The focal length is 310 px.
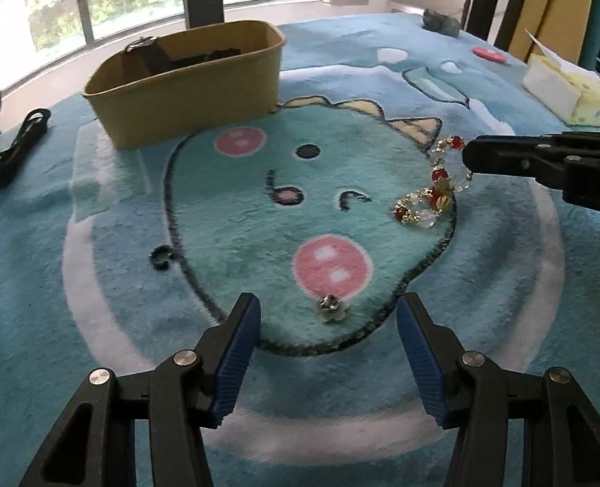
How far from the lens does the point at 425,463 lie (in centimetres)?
8.7

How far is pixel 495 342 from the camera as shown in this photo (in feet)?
0.37

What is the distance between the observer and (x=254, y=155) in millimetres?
192

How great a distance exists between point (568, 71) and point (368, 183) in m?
0.29

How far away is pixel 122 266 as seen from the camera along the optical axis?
14.4 cm

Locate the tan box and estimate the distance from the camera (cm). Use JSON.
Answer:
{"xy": [187, 83], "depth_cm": 17.6}

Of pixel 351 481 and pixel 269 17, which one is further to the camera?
pixel 269 17

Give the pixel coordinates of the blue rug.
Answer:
(57,201)

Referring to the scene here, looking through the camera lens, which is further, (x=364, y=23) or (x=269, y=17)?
(x=269, y=17)

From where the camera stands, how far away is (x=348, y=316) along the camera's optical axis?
12.7 cm

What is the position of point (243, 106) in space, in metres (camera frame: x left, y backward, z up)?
(0.043, -0.208, 0.099)

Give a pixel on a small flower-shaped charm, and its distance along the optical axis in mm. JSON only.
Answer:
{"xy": [331, 307], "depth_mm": 129}

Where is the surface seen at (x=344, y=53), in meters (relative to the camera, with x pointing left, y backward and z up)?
(-0.046, -0.297, 0.213)

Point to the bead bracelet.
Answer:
(432,193)

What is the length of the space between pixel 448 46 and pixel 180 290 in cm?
44.0

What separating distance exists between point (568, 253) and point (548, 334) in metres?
0.06

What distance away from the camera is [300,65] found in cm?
27.6

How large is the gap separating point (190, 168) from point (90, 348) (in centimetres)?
12.5

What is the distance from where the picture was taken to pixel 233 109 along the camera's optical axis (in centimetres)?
20.8

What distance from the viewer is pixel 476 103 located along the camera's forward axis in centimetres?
23.1

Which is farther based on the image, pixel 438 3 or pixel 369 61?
pixel 438 3
